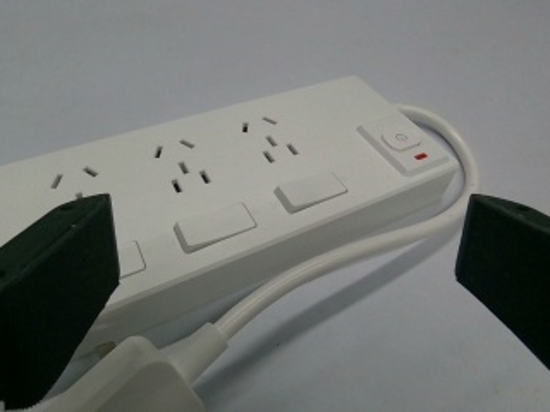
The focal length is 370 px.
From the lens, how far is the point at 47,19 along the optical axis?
0.955ft

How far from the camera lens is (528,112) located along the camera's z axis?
0.832 ft

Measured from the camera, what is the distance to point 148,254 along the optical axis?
0.438ft

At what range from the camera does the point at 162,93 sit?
0.784 feet

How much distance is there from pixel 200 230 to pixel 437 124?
0.163m

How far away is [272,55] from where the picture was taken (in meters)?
0.278

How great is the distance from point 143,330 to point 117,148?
0.270 feet

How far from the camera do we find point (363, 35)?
30.8cm

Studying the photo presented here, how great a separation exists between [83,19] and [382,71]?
240 mm

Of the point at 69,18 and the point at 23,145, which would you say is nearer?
the point at 23,145

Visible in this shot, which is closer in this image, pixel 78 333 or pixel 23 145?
pixel 78 333

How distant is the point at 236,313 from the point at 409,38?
0.285 m

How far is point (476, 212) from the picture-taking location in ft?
0.292

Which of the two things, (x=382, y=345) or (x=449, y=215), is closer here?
(x=382, y=345)

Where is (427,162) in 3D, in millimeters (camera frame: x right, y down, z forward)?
(70, -20, 173)

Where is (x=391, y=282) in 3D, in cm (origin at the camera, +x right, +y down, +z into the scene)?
(5.0, 3.3, 16.1)

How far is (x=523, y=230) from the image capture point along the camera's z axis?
0.078m
